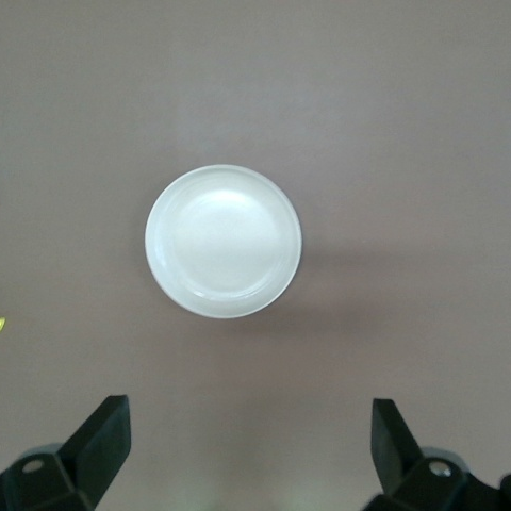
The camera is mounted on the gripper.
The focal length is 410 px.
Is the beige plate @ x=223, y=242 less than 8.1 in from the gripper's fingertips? No.
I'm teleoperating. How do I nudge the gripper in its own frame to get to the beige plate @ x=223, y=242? Left: 2.5 in, up: 1.4 in and forward: 15.4 in.
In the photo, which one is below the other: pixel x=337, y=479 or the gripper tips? Pixel x=337, y=479.
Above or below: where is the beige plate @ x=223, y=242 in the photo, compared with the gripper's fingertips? Above.
